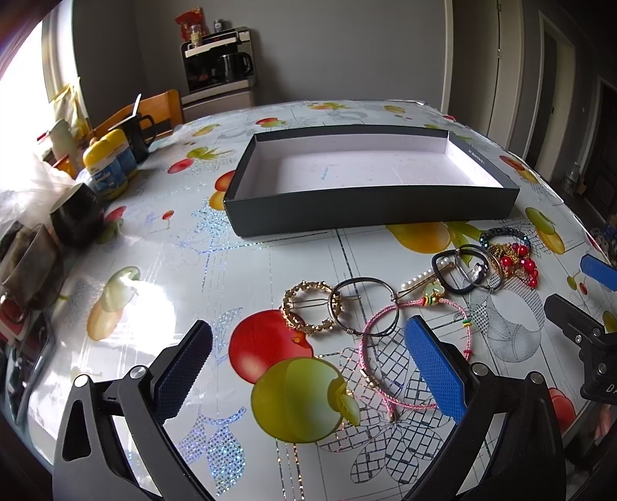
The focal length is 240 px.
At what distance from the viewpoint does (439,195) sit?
17.7 centimetres

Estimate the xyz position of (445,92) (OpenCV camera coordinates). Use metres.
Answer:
(0.974, -1.154, 1.181)

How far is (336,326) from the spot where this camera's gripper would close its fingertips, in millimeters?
24

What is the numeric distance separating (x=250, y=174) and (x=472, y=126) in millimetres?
2414

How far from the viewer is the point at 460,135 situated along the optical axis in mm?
387

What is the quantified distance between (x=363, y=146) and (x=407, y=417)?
319 mm

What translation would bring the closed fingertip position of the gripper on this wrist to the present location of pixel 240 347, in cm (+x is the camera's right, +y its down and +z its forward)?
(-4.3, 2.3, 0.7)

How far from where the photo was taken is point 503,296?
0.457ft

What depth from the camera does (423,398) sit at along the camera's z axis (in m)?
0.104

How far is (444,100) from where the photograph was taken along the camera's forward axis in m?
1.231

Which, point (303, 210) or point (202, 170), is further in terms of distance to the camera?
point (202, 170)

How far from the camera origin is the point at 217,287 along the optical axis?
0.171m

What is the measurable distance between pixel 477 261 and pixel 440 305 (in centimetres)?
6.4

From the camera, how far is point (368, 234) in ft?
0.645

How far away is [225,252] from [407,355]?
0.162m

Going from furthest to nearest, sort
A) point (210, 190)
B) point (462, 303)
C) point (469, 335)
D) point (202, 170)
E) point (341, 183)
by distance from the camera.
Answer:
point (202, 170) → point (210, 190) → point (341, 183) → point (462, 303) → point (469, 335)

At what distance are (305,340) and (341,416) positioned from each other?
0.051 meters

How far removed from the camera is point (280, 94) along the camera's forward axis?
1.193m

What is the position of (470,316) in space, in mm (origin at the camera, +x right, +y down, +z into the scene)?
(113, 43, 134)

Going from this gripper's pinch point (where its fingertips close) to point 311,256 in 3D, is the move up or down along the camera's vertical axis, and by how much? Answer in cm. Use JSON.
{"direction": "up", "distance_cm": 3.4}

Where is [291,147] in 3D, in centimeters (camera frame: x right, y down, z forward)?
(-2.4, -14.8, 30.4)

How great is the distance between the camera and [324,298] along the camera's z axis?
6.22 inches

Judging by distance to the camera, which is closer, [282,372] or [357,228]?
[282,372]

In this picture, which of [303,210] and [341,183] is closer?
[303,210]

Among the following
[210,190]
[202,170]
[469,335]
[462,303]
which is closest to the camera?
[469,335]

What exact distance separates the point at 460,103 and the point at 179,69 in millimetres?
2180

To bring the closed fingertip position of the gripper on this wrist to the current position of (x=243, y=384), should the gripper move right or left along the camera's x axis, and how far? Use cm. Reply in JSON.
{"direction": "left", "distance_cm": 3.8}
